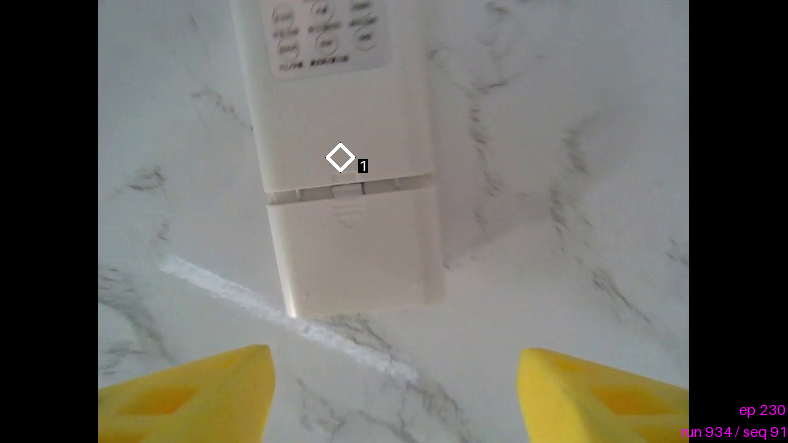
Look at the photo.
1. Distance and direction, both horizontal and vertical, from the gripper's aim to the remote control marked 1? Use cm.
1.7 left; 4.4 up
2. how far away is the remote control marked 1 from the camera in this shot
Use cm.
11.0
